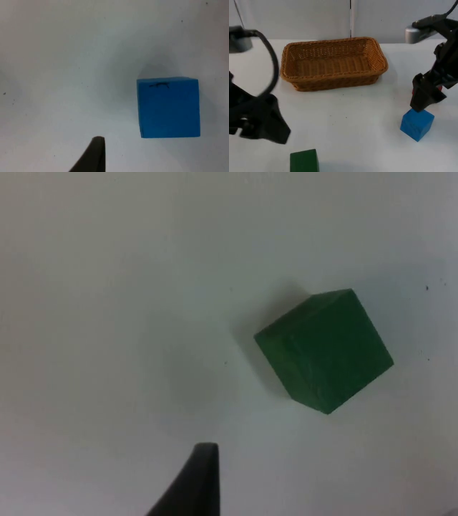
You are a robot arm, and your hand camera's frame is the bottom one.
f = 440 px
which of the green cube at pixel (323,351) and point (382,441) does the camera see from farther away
Point (382,441), by depth.

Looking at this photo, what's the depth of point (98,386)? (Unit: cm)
Depth: 24.9 centimetres.

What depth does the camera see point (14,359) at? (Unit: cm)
Roughly 23.7 centimetres from the viewpoint.

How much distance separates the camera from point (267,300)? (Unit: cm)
27.3 centimetres or so.

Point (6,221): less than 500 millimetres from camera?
yes

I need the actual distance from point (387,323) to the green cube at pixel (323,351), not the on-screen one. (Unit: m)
It comes to 0.085 metres.

